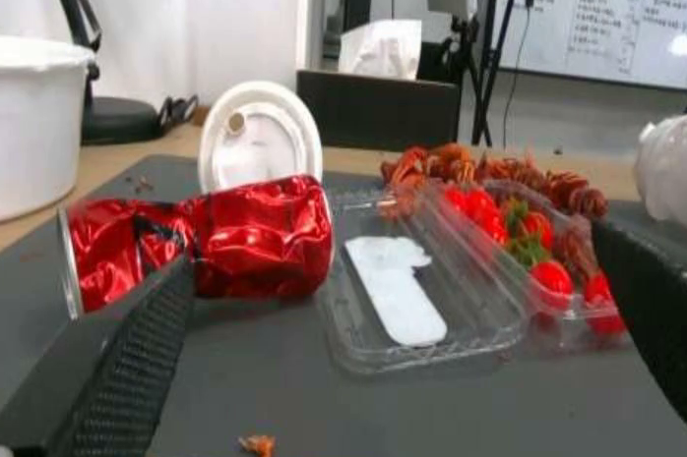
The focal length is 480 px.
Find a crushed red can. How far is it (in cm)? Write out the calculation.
Location: (257, 240)
Edges: (65, 257), (331, 233)
Apparent span = √((331 - 65)² + (257 - 233)²) = 267 px
True span ≈ 12.7 cm
Distance = focal length · true span / apparent span = 480 · 12.7 / 267 = 22.8 cm
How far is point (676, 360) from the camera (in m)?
0.089
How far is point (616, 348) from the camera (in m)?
0.264
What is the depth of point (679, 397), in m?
0.089
